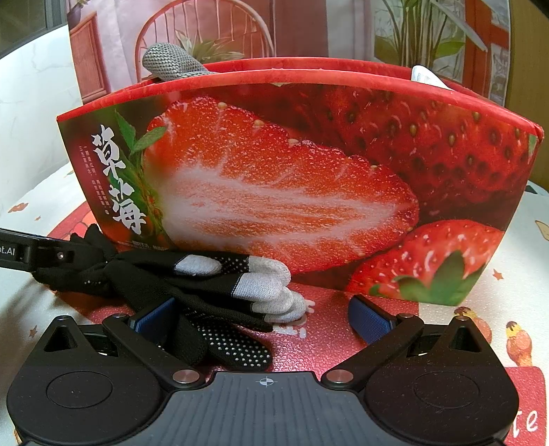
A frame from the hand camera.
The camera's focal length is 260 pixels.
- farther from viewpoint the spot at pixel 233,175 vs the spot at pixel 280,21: the spot at pixel 280,21
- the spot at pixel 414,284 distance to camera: 14.1 cm
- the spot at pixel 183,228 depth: 16.6 cm
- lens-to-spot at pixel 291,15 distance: 41.1 cm
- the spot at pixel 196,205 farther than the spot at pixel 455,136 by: 6.5 cm
